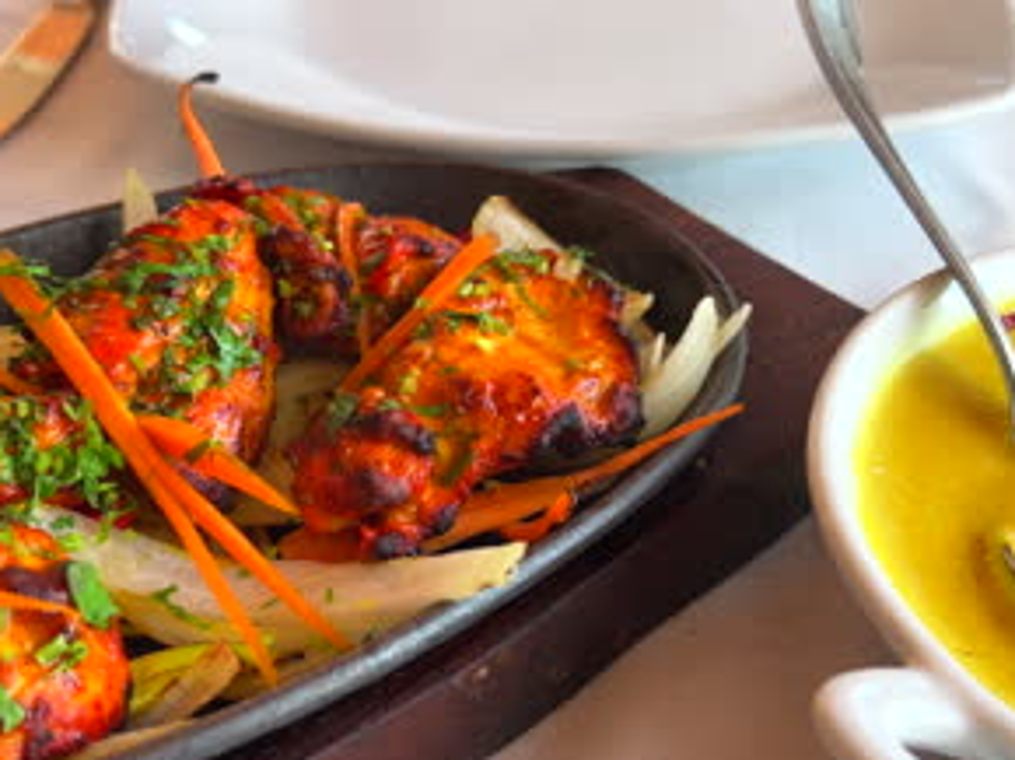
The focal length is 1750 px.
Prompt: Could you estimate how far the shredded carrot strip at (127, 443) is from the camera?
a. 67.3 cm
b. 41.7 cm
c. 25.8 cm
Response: c. 25.8 cm

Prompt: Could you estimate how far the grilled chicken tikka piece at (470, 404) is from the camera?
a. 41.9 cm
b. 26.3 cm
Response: b. 26.3 cm

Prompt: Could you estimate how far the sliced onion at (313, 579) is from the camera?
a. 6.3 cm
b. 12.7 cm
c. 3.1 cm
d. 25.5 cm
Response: d. 25.5 cm

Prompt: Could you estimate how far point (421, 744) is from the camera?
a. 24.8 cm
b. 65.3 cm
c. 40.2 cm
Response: a. 24.8 cm

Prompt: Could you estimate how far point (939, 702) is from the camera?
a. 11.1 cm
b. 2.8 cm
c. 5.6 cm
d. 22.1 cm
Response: d. 22.1 cm

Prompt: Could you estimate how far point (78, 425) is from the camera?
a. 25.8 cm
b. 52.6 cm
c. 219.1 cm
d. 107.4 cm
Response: a. 25.8 cm

